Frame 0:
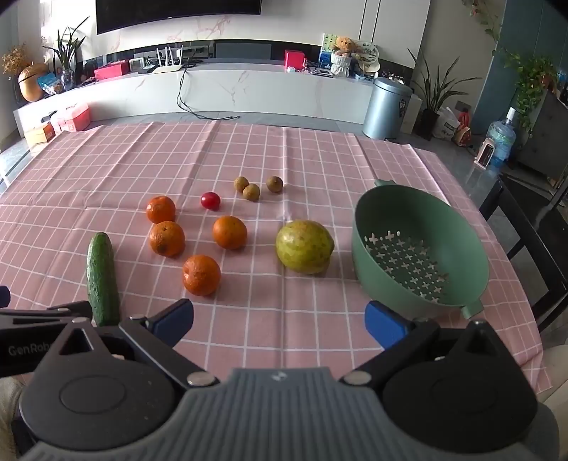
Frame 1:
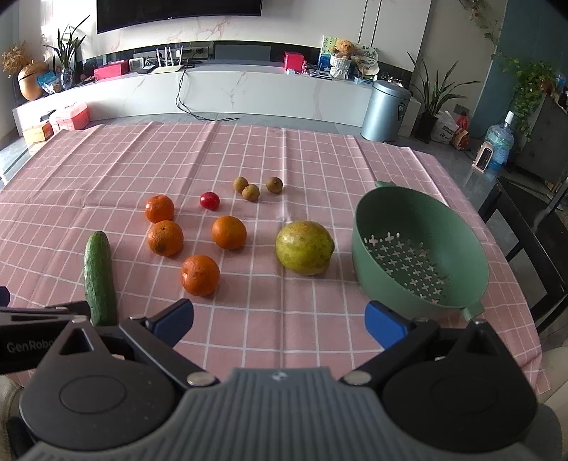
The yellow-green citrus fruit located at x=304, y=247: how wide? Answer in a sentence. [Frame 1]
Side to side, the width of the yellow-green citrus fruit located at x=304, y=247 is about 2.7 inches.
